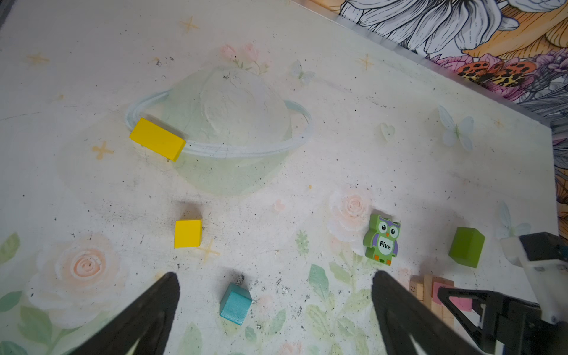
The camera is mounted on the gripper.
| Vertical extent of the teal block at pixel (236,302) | 0.031 m |
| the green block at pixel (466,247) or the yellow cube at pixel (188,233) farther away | The green block |
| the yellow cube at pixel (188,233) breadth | 0.031 m |
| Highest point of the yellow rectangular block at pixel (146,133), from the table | 0.016 m |
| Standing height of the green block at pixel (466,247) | 0.030 m |
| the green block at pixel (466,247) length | 0.066 m |
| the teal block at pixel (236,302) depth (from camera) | 0.250 m |
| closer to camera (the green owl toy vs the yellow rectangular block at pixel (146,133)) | The yellow rectangular block |
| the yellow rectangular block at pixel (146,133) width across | 0.030 m |
